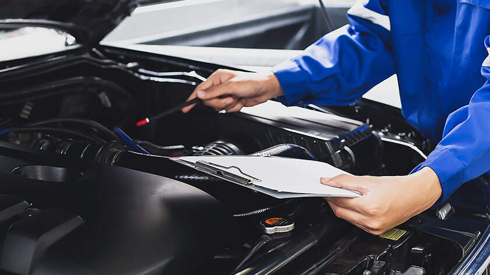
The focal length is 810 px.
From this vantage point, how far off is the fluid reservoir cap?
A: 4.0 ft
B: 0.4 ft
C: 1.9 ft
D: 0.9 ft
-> A
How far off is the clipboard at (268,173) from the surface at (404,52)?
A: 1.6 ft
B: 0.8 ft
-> A
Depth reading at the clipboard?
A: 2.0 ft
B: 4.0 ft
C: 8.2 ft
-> B
